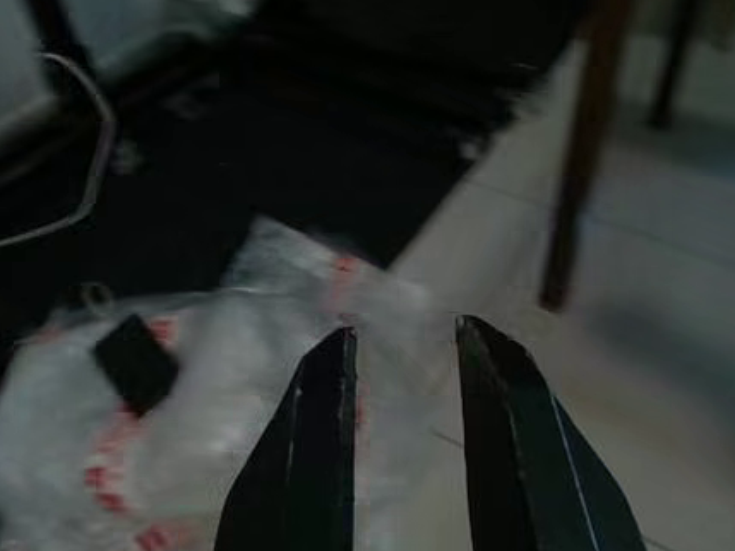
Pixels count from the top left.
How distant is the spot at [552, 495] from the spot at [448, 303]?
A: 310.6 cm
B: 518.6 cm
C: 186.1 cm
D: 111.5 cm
D

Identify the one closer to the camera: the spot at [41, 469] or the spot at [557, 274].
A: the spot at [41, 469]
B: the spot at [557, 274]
A

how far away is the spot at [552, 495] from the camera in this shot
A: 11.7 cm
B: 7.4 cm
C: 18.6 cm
B

